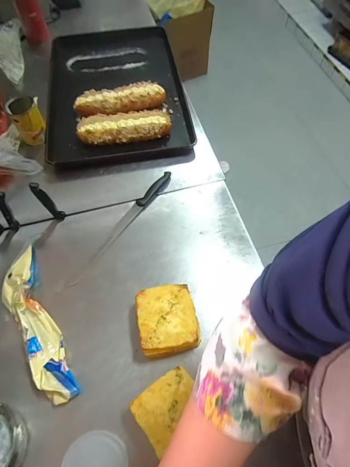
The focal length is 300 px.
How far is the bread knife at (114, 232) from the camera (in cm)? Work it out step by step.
Edges: (171, 173), (67, 286)
True size across the line of sight ≈ 39.4 cm
Apparent size = √((171 - 67)² + (286 - 173)²) = 154 px
Distance from the camera = focal length × true size / apparent size = 300 × 39.4 / 154 = 76.8 cm
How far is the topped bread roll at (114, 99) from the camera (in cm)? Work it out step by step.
Edges: (73, 106), (165, 92)
True size across the line of sight ≈ 29.5 cm
Apparent size = √((165 - 73)² + (106 - 92)²) = 93 px
Distance from the camera = focal length × true size / apparent size = 300 × 29.5 / 93 = 95.2 cm
